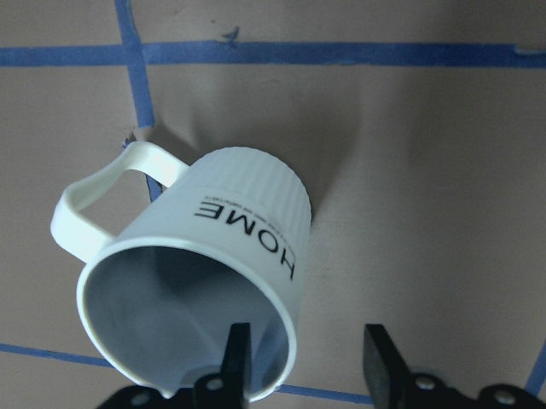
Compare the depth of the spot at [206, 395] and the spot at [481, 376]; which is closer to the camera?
The spot at [206, 395]
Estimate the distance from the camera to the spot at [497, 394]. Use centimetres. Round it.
10 centimetres
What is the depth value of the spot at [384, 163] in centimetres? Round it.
20 centimetres
